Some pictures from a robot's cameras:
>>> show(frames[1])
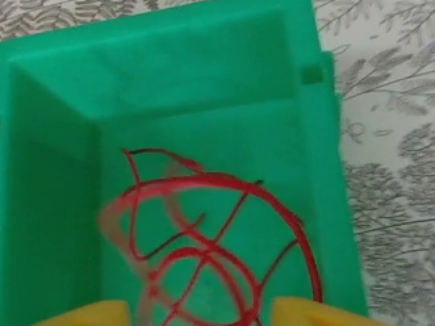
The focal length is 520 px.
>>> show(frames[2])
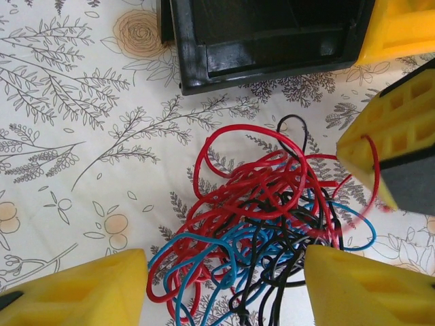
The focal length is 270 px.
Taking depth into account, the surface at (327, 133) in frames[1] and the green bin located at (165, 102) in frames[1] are 0.098m apart.
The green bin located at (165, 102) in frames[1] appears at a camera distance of 0.230m.
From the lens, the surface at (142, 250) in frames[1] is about 0.234m away.
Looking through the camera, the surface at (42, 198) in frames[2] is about 0.147m away.
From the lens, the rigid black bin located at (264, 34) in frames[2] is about 0.150m away.
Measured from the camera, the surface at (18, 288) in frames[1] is 0.173m away.
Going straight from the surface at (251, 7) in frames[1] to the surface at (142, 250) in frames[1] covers 0.121m.
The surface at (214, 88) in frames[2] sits 0.157m from the camera.
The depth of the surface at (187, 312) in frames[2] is 0.143m.
